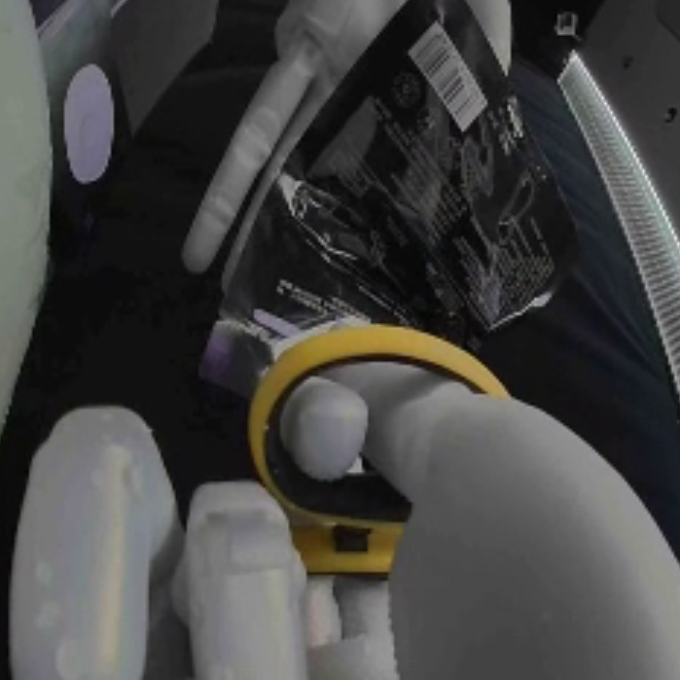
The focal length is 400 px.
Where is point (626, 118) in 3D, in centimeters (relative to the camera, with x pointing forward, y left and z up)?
(172.4, -148.2, 106.3)

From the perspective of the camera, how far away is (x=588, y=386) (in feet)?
3.29

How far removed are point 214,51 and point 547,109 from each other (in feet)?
5.92

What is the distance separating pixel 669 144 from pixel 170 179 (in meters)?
2.03

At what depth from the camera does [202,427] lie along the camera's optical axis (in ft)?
1.97

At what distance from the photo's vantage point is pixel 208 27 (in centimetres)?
52.3

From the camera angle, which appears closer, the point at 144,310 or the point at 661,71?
the point at 144,310

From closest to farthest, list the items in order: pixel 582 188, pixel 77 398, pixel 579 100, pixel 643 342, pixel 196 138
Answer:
1. pixel 77 398
2. pixel 196 138
3. pixel 643 342
4. pixel 582 188
5. pixel 579 100

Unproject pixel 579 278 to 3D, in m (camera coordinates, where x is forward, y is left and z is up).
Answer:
(1.243, -0.830, 0.207)

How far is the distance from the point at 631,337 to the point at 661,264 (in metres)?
0.44

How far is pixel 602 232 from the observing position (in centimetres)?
151.6

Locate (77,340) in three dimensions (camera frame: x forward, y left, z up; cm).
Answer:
(60.4, 44.3, 1.9)

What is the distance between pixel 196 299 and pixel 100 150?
1.253 feet

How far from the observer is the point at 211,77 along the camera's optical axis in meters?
1.09

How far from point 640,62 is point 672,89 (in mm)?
334

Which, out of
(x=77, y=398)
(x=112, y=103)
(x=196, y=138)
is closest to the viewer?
(x=112, y=103)

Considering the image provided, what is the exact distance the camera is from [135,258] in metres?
0.71

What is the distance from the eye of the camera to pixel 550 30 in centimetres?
224.5

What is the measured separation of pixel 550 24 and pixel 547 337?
2.26 meters

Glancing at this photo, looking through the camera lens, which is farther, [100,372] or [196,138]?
[196,138]

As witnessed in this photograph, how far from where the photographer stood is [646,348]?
1.23 m

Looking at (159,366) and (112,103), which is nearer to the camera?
(112,103)

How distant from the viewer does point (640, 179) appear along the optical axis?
1566 mm
